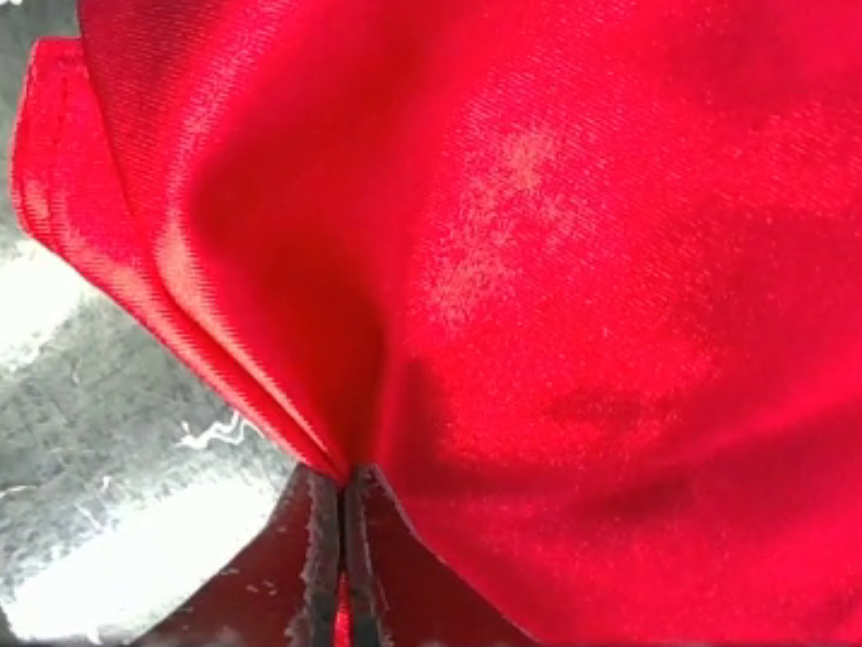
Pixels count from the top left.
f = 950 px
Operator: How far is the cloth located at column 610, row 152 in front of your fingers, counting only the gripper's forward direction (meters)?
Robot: 0.020m
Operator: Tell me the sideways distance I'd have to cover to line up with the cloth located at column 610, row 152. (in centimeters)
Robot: right 3.6cm
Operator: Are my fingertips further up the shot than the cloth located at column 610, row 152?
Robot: no
